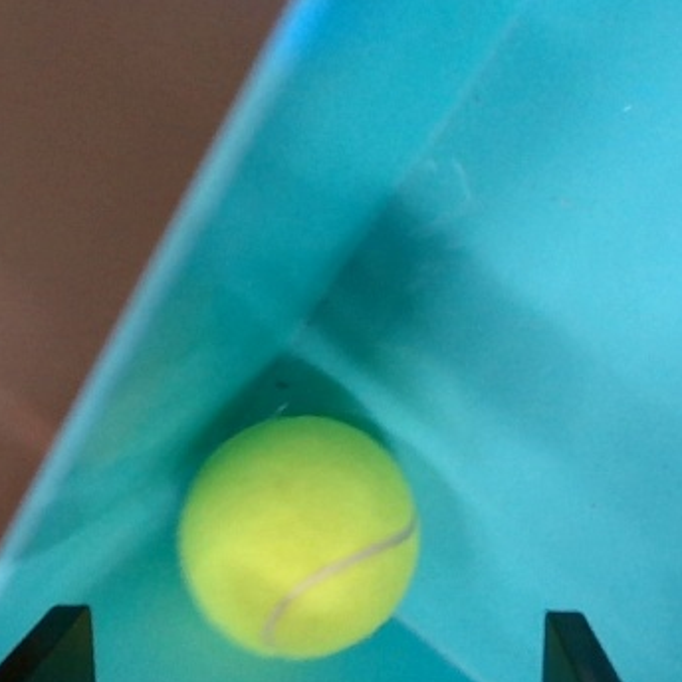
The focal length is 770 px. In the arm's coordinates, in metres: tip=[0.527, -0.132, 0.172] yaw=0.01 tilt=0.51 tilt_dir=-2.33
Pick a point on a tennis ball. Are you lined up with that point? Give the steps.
Tennis ball: at (298, 528)
Spot straight below the gripper: (456, 389)
Error right in the image ≈ -0.026 m
Error up in the image ≈ -0.012 m
Image right, in the arm's axes = (cos(yaw), sin(yaw)) = (cos(0.01), sin(0.01)) = (1.000, 0.010)
Image up, in the arm's axes = (-sin(yaw), cos(yaw)) = (-0.010, 1.000)
Move = error right × image right + error up × image up = -0.026 × (1.000, 0.010) + (-0.012) × (-0.010, 1.000) = (-0.026, -0.012) m
Target = tip + move = (0.527, -0.132) + (-0.026, -0.012) = (0.501, -0.144) m
Distance to move = √((-0.026)² + (-0.012)²) = 0.029 m
Lined up (within 0.02 m)? 0.029 ≥ 0.02, so no
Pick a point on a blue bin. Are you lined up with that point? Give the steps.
Blue bin: at (593, 195)
Spot straight below the gripper: (456, 389)
Error right in the image ≈ 0.036 m
Error up in the image ≈ 0.066 m
Image right, in the arm's axes = (cos(yaw), sin(yaw)) = (cos(0.01), sin(0.01)) = (1.000, 0.010)
Image up, in the arm's axes = (-sin(yaw), cos(yaw)) = (-0.010, 1.000)
Move = error right × image right + error up × image up = 0.036 × (1.000, 0.010) + 0.066 × (-0.010, 1.000) = (0.035, 0.066) m
Target = tip + move = (0.527, -0.132) + (0.035, 0.066) = (0.562, -0.066) m
Distance to move = √(0.035² + 0.066²) = 0.075 m
Lined up (within 0.02 m)? 0.075 ≥ 0.02, so no
